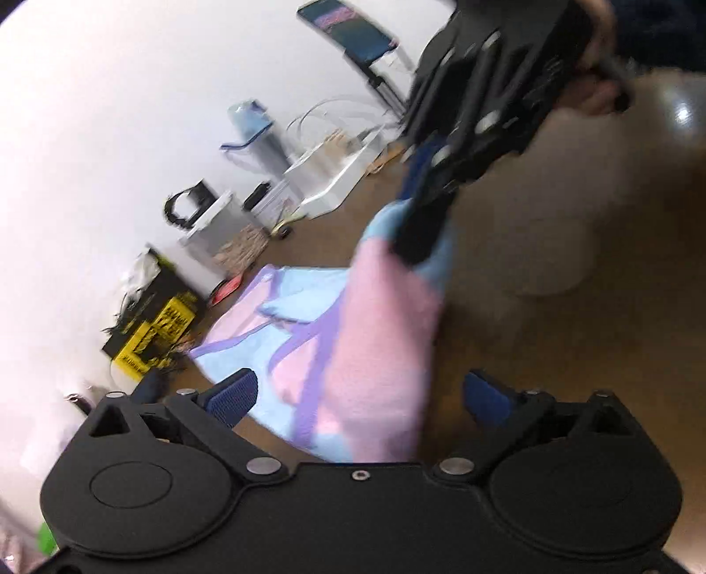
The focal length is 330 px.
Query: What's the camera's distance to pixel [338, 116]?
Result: Its depth is about 724 mm.
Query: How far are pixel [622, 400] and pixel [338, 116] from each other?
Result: I'd say 801 mm.
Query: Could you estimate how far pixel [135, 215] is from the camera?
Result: 491 mm from the camera.
